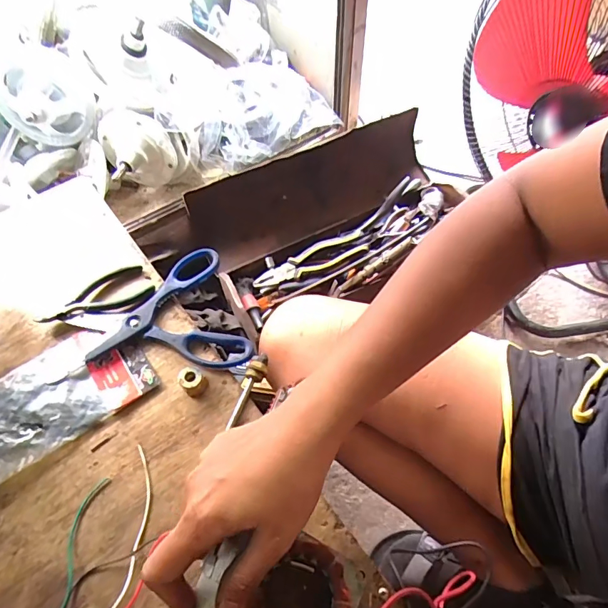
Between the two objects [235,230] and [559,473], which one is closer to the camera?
[559,473]

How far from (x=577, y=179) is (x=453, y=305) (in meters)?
0.110

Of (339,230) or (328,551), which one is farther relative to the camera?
(339,230)

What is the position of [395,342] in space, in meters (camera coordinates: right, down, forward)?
(0.059, 0.025, 0.280)

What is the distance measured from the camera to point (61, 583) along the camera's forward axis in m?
0.325

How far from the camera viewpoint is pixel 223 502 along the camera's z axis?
0.250m

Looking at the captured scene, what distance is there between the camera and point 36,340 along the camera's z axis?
433mm

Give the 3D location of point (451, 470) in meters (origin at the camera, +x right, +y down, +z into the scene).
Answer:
(0.149, 0.168, 0.437)

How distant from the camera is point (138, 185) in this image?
771 millimetres

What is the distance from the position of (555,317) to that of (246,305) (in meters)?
0.573

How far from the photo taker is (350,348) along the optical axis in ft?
0.907

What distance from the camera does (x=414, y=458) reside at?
440mm

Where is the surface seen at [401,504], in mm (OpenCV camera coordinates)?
(103, 213, 459)

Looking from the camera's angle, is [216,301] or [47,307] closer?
[47,307]

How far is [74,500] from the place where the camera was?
35.6 cm

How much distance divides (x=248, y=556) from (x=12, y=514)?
0.230m

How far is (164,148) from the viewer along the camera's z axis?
671mm

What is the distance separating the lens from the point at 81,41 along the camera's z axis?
0.693m

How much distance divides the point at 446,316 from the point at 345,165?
1.850 ft

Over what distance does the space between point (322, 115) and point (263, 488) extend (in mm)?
698

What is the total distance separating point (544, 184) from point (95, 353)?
0.398m

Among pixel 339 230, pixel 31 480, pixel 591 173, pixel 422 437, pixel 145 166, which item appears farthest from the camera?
pixel 339 230

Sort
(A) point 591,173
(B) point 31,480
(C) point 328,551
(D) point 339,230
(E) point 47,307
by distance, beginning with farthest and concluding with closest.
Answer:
(D) point 339,230 → (E) point 47,307 → (B) point 31,480 → (C) point 328,551 → (A) point 591,173
